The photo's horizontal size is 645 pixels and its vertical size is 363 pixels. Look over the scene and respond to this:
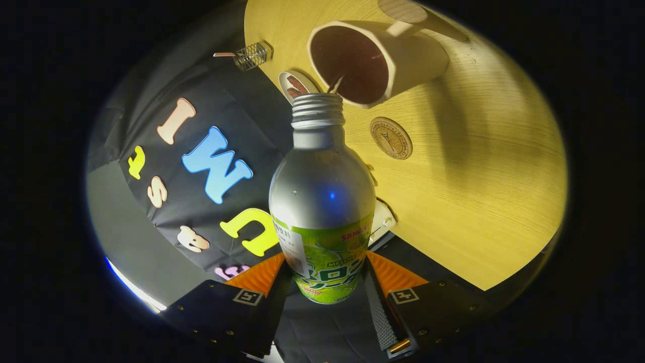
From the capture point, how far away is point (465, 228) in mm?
255

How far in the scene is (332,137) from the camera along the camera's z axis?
8.2 cm

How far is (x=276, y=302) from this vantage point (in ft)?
0.26

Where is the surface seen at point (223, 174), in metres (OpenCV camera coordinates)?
(-0.516, -0.079, 0.705)

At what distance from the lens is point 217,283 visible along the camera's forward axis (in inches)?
2.72

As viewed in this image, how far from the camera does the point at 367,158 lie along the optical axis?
1.439 ft

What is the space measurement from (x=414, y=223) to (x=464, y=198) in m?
0.31

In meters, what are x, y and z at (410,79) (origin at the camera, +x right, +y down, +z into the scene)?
(0.061, -0.091, 0.083)

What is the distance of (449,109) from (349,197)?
182mm

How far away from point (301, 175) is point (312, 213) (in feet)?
0.07

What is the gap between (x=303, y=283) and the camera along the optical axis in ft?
0.38

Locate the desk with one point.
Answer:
(478, 201)

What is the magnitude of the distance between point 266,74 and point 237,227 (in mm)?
878

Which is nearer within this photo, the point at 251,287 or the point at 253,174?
the point at 251,287

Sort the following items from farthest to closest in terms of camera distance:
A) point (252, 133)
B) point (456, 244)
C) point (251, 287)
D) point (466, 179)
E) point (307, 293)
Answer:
point (252, 133) → point (456, 244) → point (466, 179) → point (307, 293) → point (251, 287)

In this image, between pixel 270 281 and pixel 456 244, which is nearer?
pixel 270 281

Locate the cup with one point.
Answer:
[373, 60]

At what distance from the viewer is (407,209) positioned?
468 millimetres

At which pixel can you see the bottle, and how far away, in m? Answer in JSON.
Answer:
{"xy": [322, 201], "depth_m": 0.076}

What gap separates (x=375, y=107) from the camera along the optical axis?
0.821 ft
